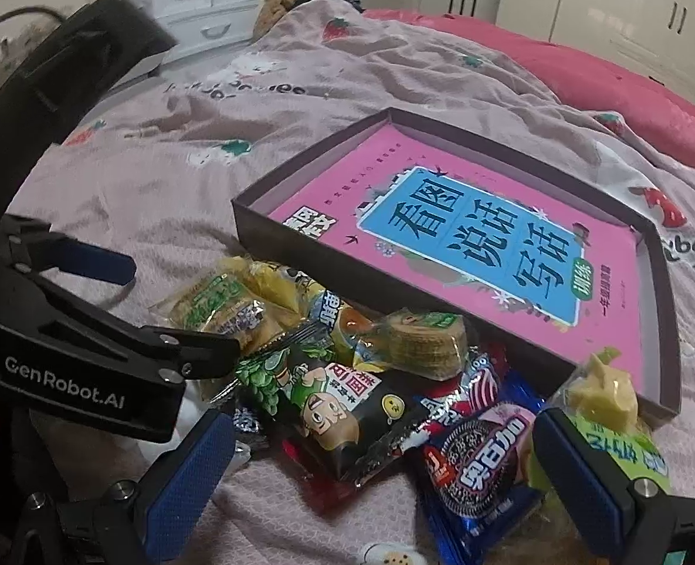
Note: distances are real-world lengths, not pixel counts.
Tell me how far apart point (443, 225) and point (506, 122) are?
9.90 inches

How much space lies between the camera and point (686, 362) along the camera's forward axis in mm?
172

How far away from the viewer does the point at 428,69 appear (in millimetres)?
493

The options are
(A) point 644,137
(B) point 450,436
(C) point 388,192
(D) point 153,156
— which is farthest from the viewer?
(A) point 644,137

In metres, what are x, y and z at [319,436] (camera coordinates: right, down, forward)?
(-0.011, 0.056, 0.123)

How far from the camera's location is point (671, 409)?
0.407 feet

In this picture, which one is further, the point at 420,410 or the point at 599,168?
the point at 599,168

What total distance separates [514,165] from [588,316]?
6.99 inches

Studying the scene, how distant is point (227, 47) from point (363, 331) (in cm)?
155.1

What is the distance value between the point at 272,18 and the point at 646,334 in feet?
5.53

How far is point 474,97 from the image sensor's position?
18.00 inches

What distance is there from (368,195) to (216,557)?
26.0cm

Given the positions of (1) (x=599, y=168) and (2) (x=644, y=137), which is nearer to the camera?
(1) (x=599, y=168)

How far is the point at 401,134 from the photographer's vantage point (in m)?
0.35

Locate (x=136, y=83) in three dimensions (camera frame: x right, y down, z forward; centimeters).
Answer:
(-74.0, -68.7, 94.2)

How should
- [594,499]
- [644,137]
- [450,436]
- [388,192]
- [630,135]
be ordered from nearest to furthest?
1. [594,499]
2. [450,436]
3. [388,192]
4. [630,135]
5. [644,137]

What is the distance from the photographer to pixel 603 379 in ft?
0.39

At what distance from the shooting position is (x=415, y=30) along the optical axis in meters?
0.56

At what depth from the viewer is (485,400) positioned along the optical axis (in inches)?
5.89

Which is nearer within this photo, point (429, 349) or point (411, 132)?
point (429, 349)

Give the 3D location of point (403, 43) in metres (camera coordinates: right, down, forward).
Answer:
(0.085, -0.423, 0.527)

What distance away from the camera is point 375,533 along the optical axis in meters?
0.12

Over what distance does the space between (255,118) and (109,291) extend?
23.3 centimetres
